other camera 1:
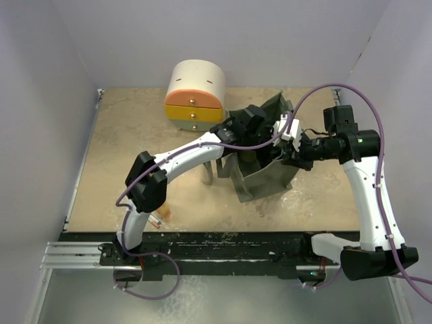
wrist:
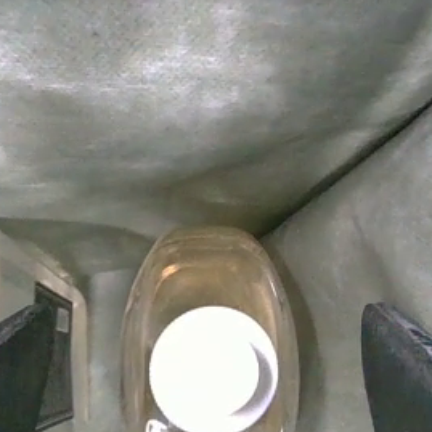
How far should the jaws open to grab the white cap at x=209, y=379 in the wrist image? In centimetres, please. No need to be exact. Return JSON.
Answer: {"estimate_cm": 3}
